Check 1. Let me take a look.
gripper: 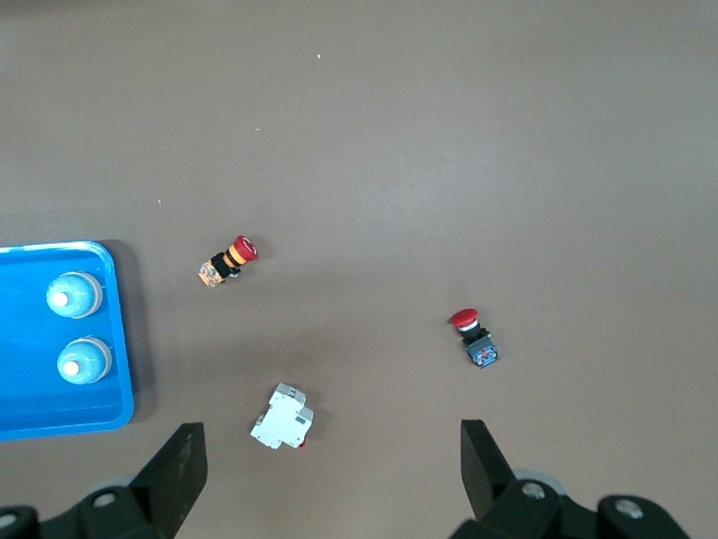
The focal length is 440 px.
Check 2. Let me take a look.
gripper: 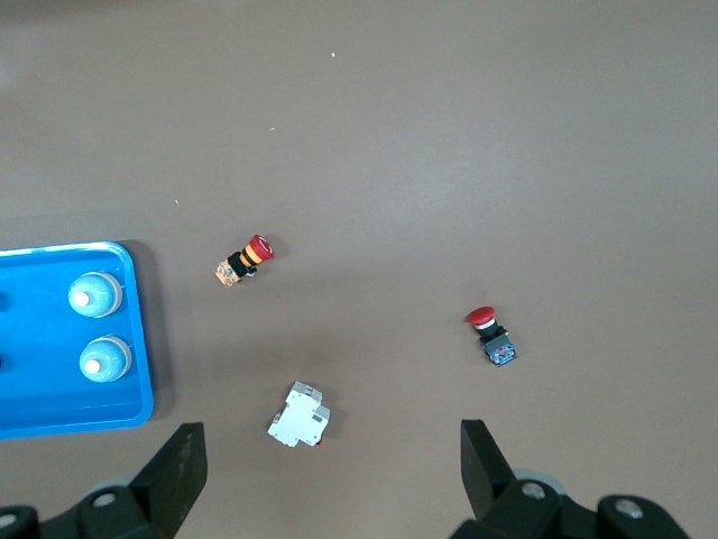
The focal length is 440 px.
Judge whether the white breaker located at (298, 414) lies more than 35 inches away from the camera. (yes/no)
no

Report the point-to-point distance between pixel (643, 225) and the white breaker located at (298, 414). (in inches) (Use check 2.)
around 21 inches

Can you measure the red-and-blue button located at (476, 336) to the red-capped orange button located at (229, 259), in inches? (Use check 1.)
around 14 inches

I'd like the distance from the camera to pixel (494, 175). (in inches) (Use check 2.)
around 23 inches

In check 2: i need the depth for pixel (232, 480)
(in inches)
around 25 inches

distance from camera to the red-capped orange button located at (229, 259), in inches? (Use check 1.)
around 23 inches

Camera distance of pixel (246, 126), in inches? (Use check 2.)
around 23 inches

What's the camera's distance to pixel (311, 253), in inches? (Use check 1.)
around 24 inches

